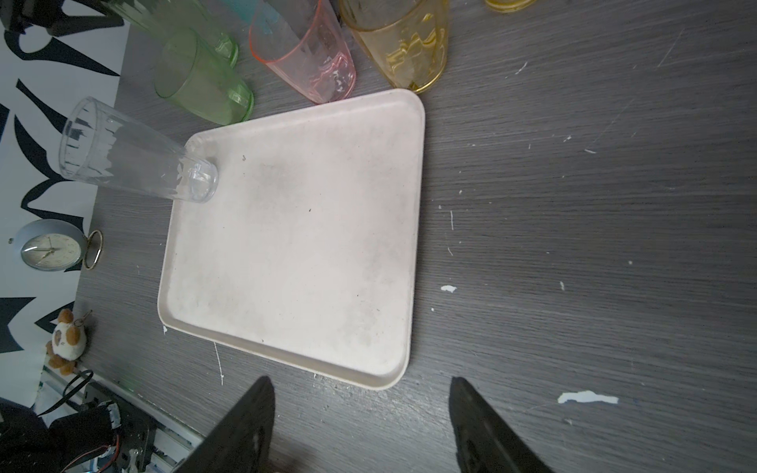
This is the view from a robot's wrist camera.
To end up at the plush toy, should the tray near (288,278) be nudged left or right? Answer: left
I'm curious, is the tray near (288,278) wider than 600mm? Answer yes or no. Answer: no
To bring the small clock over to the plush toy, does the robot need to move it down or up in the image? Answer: down
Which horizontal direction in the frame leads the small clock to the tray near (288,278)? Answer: right
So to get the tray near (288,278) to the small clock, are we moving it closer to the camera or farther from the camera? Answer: farther
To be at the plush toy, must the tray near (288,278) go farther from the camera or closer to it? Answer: farther
